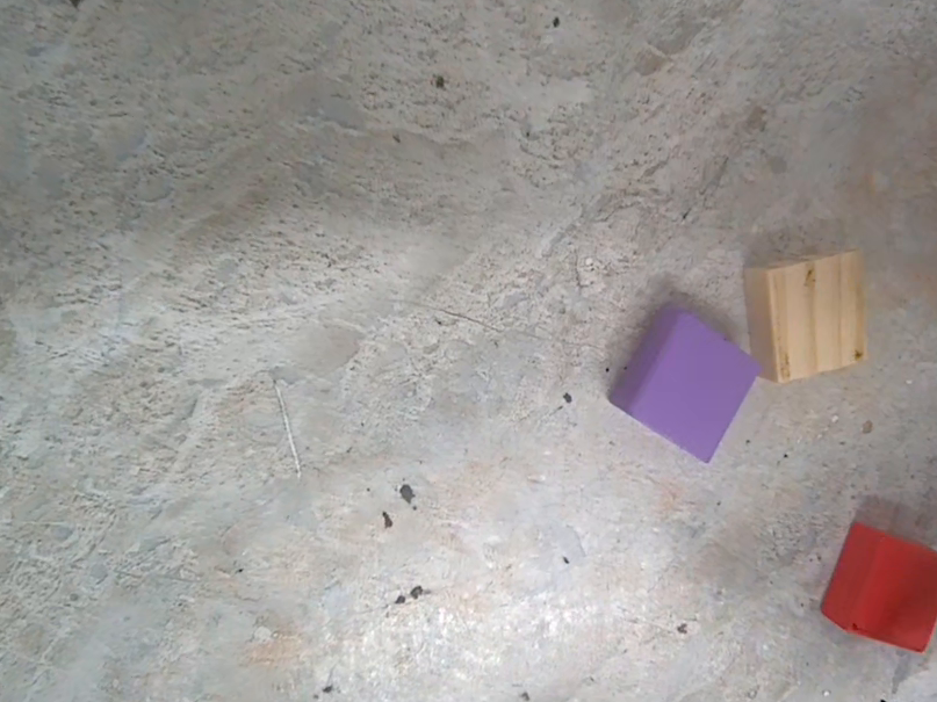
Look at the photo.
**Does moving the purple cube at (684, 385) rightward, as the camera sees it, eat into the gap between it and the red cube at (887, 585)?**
yes

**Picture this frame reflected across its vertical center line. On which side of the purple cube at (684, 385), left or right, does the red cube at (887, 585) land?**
left

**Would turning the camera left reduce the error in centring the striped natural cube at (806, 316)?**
no

